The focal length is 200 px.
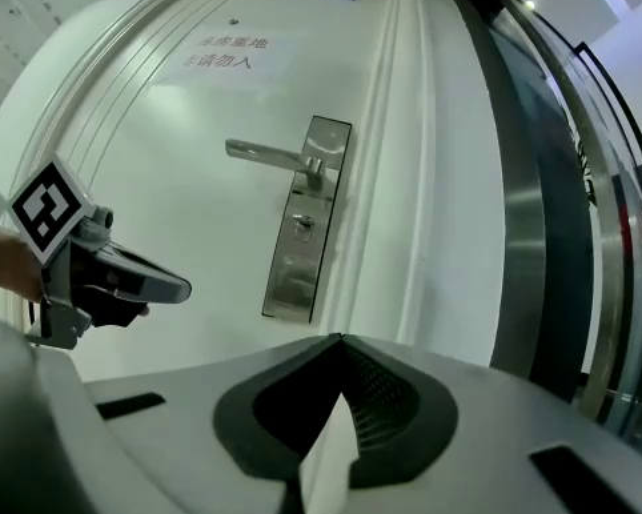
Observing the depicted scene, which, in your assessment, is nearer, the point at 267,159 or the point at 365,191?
the point at 267,159

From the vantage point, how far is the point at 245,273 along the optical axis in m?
0.29

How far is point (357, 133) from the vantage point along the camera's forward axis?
1.010 ft

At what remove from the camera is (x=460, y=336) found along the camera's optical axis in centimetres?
27.3

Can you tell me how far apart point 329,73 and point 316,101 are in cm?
9.1

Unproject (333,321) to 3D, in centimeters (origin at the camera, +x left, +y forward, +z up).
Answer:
(-1.6, 26.1, -8.6)

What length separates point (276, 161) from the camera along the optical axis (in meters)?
0.24

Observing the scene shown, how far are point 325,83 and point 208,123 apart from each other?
23.7cm

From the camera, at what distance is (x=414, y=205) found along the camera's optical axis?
0.25m

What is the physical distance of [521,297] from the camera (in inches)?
9.49

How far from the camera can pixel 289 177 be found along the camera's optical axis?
30.2 cm

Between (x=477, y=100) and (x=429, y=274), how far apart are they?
446 mm

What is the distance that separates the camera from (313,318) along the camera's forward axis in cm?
28.5

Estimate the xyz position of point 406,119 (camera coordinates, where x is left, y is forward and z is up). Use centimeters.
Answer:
(-13.8, 26.8, 22.6)

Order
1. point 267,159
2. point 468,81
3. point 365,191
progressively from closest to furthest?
point 267,159 → point 365,191 → point 468,81

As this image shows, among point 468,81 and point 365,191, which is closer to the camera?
point 365,191

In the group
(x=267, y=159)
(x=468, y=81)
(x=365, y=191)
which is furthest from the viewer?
(x=468, y=81)

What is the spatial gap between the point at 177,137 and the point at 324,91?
288mm

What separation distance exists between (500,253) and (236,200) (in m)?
0.46

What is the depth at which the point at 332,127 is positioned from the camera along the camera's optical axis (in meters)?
0.30

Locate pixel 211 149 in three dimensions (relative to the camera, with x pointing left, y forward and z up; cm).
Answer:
(19.2, 29.9, 17.9)

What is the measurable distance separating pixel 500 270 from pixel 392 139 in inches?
11.85

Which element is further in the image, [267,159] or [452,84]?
[452,84]
